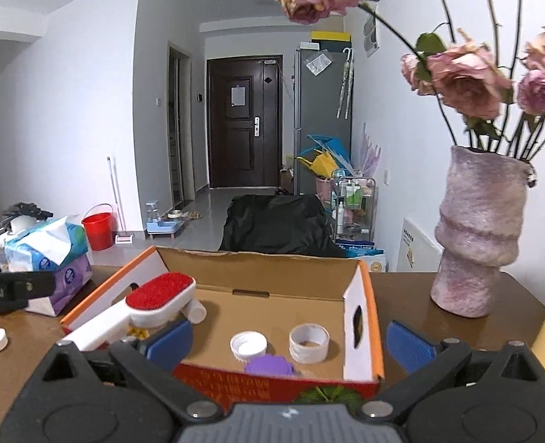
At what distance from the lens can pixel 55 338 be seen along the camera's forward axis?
1.092ft

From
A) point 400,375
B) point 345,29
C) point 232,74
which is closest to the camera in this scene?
point 400,375

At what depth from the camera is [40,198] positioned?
2691mm

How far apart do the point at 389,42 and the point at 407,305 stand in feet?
5.554

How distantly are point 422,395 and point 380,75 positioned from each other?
2.094 m

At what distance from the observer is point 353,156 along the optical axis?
2.728 metres

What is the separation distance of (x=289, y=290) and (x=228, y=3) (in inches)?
163.90

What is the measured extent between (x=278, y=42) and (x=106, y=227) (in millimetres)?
3615

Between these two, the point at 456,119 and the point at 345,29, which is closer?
the point at 456,119

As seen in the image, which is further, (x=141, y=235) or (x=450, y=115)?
(x=141, y=235)

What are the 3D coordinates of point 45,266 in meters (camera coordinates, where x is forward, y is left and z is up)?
(0.371, 0.362, -0.059)

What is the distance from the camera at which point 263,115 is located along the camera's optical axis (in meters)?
4.528

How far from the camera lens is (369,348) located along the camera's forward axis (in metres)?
0.245

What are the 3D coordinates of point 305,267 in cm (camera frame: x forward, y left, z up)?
(43.2, -4.8, -6.7)

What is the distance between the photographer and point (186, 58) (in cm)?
364.0

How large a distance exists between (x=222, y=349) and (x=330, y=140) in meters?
2.491

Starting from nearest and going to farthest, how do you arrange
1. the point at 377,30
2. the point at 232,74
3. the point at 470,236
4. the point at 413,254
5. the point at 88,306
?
the point at 88,306, the point at 470,236, the point at 413,254, the point at 377,30, the point at 232,74

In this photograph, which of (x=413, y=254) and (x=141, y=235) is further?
(x=141, y=235)

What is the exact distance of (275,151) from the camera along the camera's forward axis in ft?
15.365

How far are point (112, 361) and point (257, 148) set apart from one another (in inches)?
187.76

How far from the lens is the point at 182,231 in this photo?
299.5cm

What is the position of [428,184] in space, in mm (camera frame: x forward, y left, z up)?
(1127, -647, 169)

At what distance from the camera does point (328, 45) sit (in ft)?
8.683
